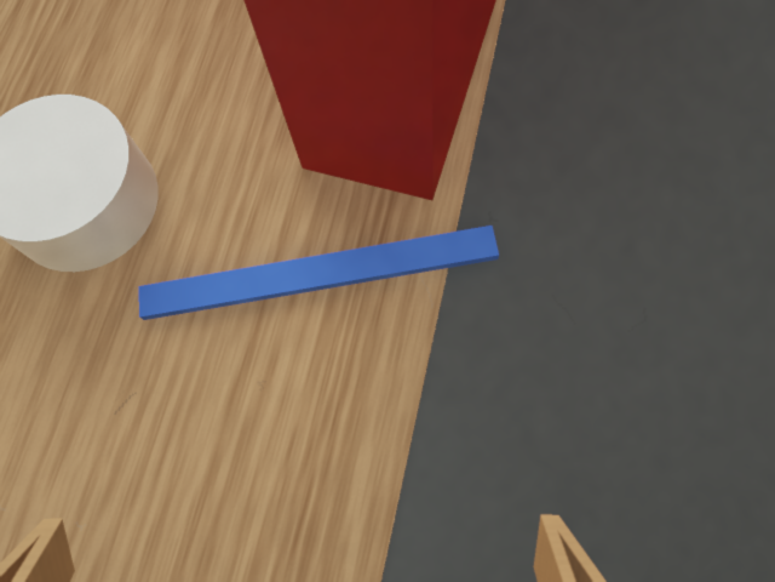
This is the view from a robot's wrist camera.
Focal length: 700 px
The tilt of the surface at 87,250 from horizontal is 90°.
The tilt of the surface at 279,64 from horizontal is 90°.
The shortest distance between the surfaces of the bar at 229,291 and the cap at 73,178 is 1.5 cm.
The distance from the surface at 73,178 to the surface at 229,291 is 5.7 cm.
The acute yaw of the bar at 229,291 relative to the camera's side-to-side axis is 9°.
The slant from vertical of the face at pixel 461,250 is 90°.
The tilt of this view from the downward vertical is 20°.
